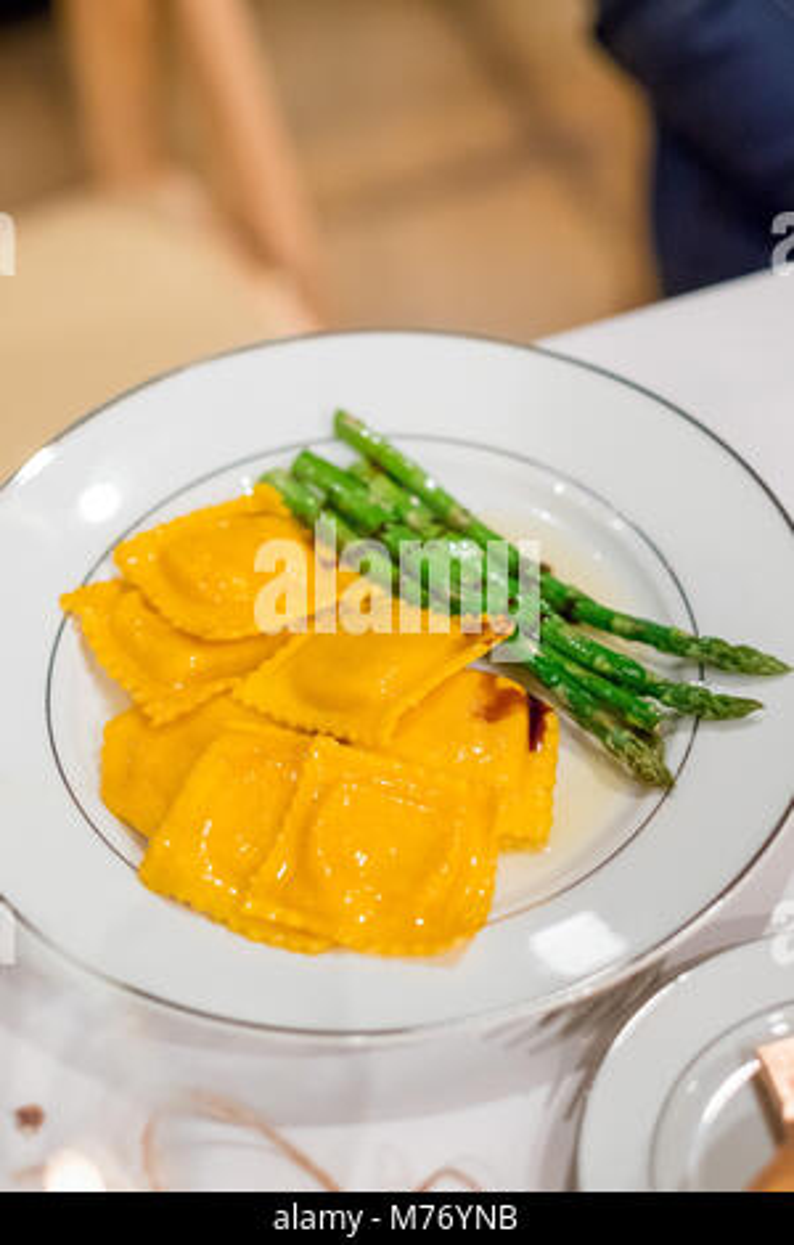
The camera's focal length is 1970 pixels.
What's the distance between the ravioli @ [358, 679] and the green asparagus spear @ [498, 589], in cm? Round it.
6
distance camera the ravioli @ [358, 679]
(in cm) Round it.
59
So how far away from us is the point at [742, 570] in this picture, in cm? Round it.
61
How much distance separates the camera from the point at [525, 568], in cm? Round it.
64
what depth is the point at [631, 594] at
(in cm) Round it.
63
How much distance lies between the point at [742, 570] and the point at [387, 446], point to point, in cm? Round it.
13
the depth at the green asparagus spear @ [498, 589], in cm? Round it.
63
